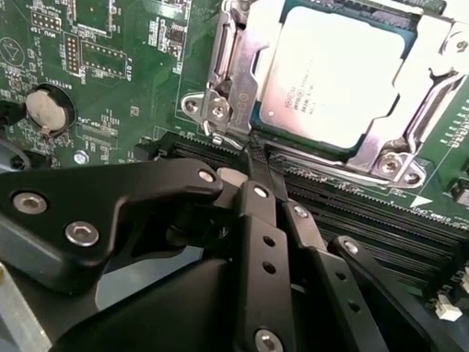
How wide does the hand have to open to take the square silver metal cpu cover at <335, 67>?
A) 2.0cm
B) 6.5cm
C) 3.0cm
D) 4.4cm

D) 4.4cm

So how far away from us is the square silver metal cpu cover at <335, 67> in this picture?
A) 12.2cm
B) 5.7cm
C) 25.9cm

A) 12.2cm

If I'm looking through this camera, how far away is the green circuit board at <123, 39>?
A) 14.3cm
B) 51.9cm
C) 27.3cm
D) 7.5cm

A) 14.3cm

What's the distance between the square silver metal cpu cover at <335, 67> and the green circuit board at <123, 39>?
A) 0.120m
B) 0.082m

B) 0.082m

